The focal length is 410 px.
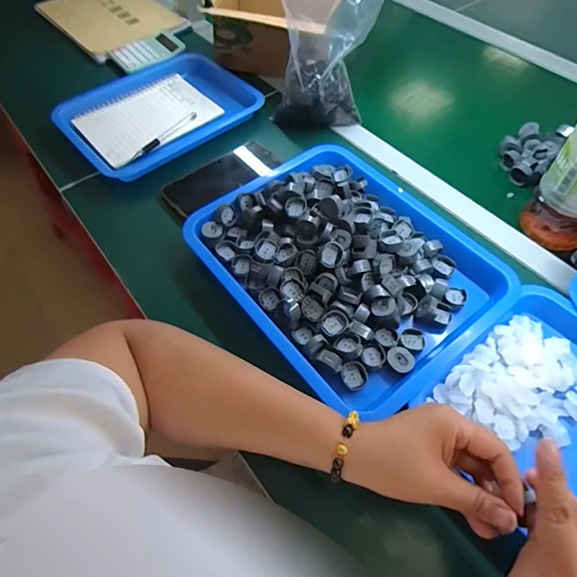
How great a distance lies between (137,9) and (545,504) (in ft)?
3.310

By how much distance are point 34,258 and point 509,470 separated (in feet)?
4.643

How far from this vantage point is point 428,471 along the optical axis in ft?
0.946

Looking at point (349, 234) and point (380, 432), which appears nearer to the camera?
point (380, 432)

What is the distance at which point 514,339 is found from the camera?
421 mm

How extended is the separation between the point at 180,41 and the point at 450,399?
2.510 ft

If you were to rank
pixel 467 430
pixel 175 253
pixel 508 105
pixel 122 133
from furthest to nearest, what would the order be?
pixel 508 105 → pixel 122 133 → pixel 175 253 → pixel 467 430

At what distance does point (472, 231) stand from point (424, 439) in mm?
329

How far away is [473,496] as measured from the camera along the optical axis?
0.962ft

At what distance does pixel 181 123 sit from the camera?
633 millimetres

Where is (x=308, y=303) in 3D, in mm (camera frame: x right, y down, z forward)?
(22, 16, 448)

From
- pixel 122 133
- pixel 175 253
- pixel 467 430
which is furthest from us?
pixel 122 133

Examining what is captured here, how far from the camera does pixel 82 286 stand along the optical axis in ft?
4.594

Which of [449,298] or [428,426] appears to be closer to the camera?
[428,426]

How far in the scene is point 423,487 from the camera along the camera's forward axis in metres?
0.288

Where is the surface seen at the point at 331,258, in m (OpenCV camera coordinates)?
(0.047, -0.034, 0.460)

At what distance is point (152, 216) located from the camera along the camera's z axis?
553 millimetres

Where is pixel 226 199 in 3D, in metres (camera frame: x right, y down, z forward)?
(-0.078, -0.111, 0.517)

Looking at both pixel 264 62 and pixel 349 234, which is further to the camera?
pixel 264 62

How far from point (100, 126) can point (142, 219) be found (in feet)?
0.640

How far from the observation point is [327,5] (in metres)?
0.687

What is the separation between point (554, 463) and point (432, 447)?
7.3 centimetres

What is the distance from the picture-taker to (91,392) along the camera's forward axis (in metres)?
0.293
